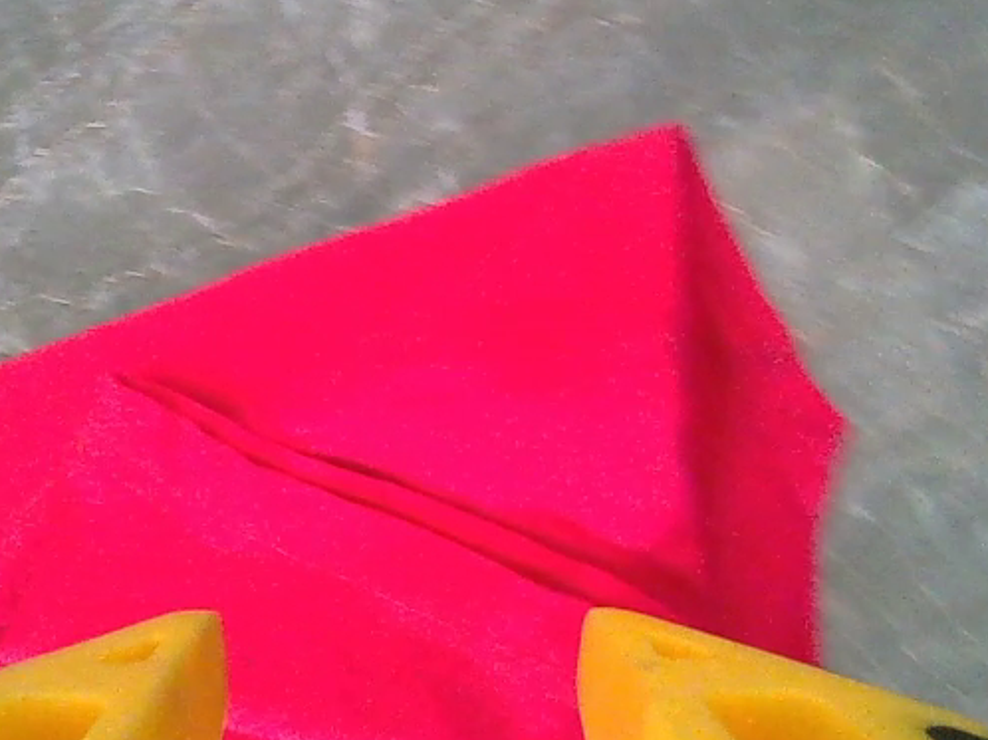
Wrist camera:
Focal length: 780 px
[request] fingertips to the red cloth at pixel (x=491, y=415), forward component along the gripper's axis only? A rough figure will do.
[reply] 10 cm
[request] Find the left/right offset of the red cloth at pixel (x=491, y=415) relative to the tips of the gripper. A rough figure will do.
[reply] 2 cm to the right
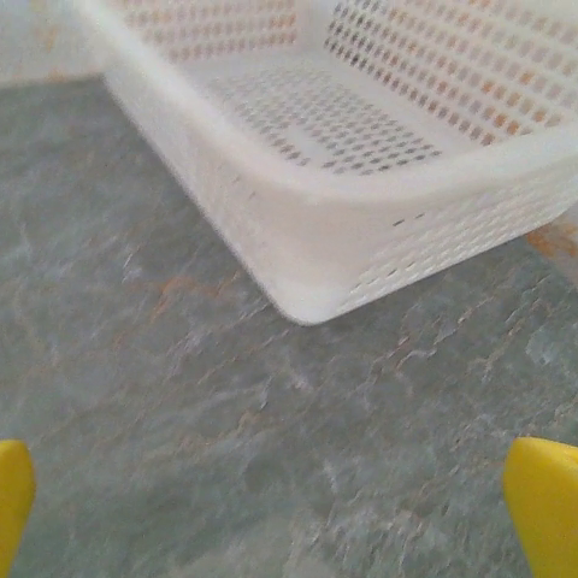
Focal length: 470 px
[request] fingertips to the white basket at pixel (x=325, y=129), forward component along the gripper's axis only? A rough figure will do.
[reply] 29 cm
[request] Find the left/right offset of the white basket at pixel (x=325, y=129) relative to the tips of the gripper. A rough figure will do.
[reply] 4 cm to the right
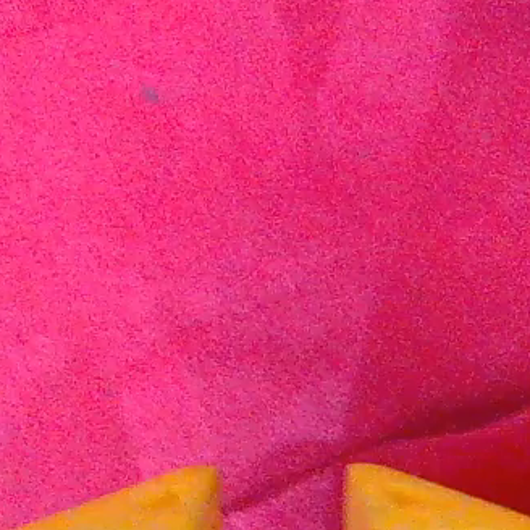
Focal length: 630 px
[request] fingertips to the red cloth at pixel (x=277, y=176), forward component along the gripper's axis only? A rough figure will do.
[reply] 3 cm
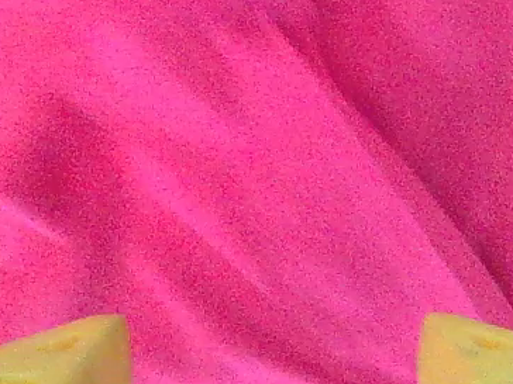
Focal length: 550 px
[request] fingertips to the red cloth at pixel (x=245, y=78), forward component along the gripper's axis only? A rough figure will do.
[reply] 8 cm
